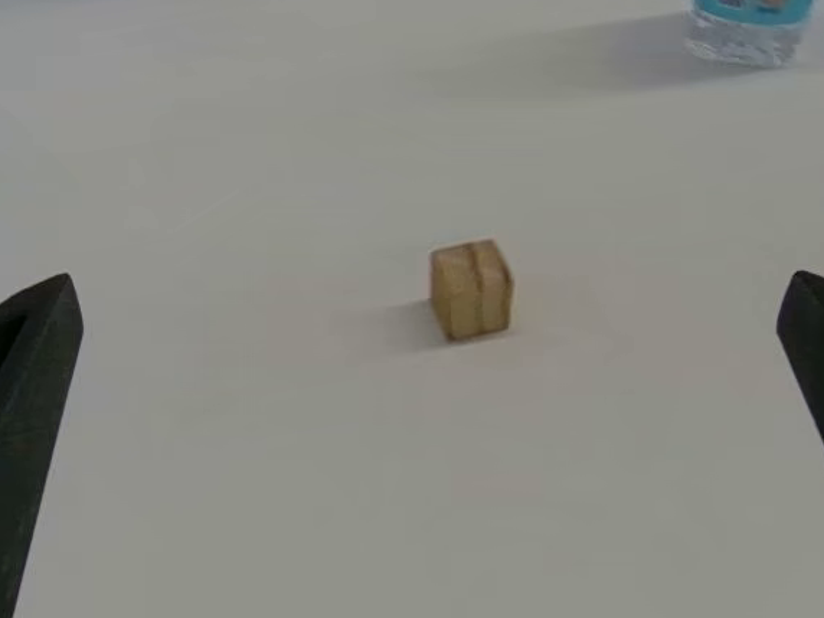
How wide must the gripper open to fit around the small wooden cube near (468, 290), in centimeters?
Around 3.3 cm across.

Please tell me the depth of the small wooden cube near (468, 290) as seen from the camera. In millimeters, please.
About 342 mm.

